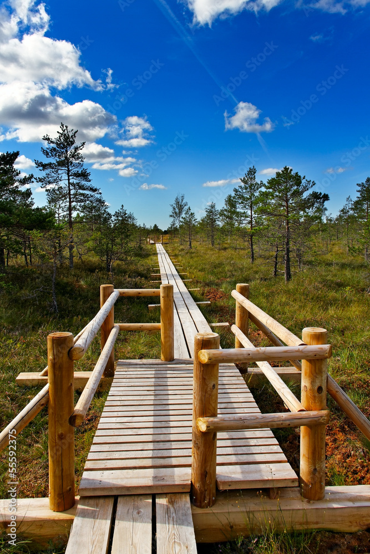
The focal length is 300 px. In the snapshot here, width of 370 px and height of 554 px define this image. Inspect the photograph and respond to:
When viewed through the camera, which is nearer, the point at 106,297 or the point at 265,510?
the point at 265,510

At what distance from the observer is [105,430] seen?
10.4 ft

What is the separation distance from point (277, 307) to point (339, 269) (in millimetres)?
9787

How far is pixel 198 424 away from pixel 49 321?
20.8ft

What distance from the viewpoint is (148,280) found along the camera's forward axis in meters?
13.3

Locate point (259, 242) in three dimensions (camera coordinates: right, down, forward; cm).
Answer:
(550, -257, 2200)

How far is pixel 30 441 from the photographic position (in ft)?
12.7

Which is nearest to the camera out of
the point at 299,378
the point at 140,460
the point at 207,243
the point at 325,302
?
the point at 140,460

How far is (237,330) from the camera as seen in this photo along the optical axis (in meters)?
4.58

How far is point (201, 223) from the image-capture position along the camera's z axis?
123ft

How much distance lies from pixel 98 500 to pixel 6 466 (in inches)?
70.1

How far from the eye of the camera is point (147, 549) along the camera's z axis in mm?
1995

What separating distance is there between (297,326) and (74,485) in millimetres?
6109

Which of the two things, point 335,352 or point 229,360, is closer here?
point 229,360

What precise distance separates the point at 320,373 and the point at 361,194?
84.1 ft

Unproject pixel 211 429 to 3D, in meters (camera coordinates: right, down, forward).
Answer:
(0.19, 1.12, 2.19)

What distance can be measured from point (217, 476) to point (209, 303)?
22.1 feet

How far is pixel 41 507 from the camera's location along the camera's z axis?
92.9 inches

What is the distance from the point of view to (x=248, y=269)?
655 inches

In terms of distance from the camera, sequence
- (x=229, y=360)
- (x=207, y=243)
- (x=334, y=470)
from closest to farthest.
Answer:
(x=229, y=360)
(x=334, y=470)
(x=207, y=243)

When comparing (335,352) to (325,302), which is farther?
(325,302)

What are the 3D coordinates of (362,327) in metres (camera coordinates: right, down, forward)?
(4.07, 1.16, 6.81)

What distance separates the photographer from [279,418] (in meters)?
2.26
